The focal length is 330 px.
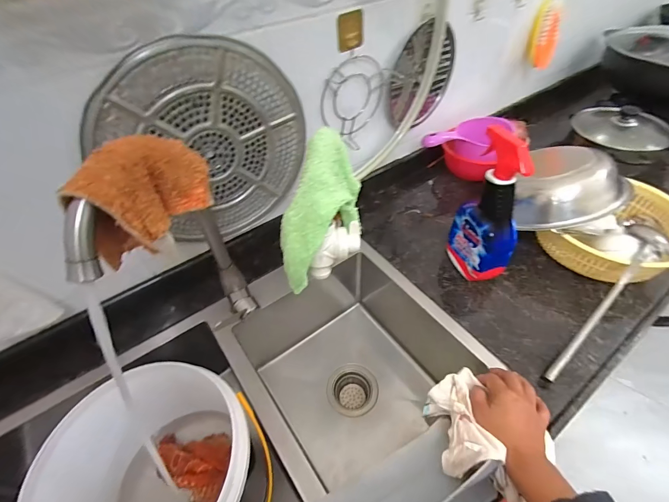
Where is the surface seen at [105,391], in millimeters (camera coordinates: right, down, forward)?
(-328, 201, 475)

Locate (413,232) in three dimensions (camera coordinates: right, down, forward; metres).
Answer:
(0.180, -0.043, 0.755)

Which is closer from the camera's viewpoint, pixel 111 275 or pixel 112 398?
pixel 111 275

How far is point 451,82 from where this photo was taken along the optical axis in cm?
80.8

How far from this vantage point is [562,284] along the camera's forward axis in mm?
643

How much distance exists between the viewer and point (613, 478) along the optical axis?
1.091 metres

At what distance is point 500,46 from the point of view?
88.0 centimetres

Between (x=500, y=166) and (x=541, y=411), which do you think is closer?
(x=541, y=411)

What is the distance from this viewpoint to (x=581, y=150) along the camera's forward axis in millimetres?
650

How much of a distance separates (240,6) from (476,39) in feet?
1.908

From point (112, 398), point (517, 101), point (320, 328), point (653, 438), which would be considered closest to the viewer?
point (112, 398)

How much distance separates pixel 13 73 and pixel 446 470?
76.8 cm

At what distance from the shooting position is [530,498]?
1.174ft

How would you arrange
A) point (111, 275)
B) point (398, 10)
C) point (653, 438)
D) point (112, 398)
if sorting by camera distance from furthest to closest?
point (653, 438) > point (398, 10) > point (112, 398) > point (111, 275)

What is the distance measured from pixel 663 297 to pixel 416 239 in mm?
451

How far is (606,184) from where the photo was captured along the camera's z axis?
0.623 m

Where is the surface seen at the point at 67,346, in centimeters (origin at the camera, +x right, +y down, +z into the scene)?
(-45.5, 16.3, 56.6)

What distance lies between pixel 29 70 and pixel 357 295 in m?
0.701

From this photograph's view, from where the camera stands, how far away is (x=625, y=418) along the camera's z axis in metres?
1.226

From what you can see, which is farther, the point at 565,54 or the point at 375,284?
the point at 565,54

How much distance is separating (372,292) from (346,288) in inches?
2.66

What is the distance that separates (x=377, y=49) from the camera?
628mm

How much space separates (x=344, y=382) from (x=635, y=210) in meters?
0.722
